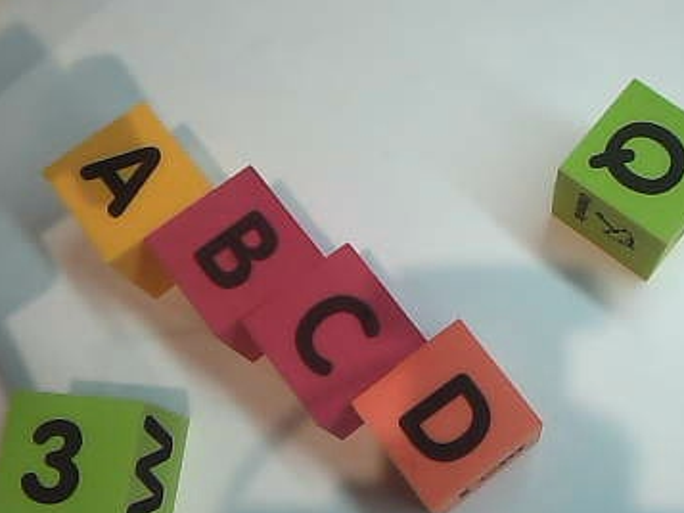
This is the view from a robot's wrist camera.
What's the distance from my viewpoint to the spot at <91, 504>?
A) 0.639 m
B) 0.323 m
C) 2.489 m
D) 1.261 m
B

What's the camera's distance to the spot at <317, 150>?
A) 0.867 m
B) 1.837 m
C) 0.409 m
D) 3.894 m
C

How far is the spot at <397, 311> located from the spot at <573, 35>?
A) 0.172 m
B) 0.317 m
A

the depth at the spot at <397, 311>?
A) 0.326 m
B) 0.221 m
A

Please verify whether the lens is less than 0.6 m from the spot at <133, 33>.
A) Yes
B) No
A

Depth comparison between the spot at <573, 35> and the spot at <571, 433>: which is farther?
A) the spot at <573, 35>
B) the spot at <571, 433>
A

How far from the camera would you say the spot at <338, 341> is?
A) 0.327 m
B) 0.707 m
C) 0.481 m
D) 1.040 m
A

